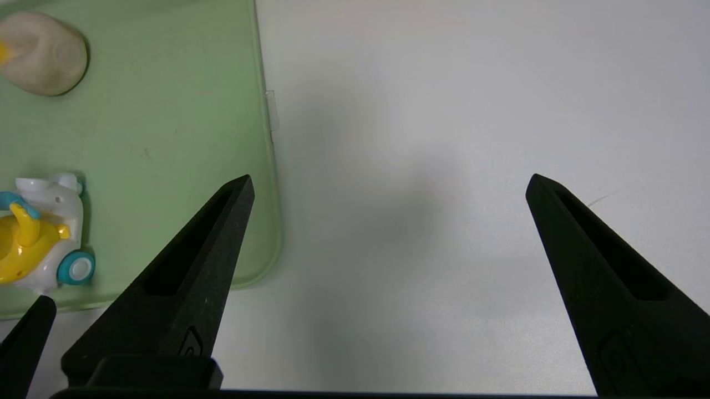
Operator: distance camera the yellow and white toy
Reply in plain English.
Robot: I'd say 24.8 cm.
